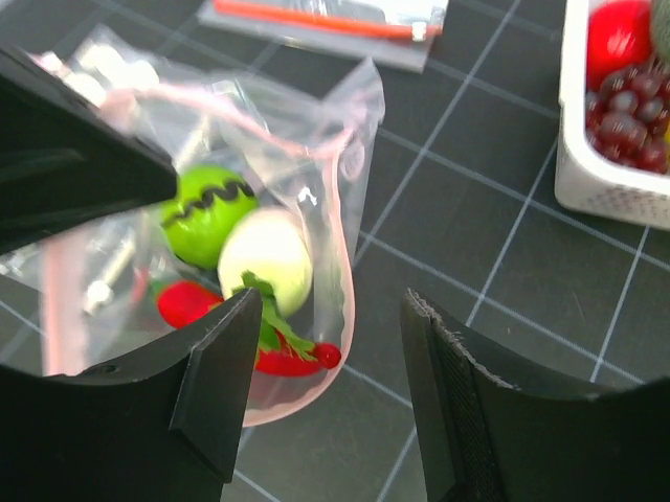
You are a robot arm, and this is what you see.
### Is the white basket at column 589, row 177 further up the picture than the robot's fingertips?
yes

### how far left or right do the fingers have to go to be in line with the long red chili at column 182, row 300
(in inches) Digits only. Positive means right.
-3.8

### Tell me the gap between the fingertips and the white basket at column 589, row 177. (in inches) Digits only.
8.9

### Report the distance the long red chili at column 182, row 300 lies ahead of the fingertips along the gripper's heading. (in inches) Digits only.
2.4

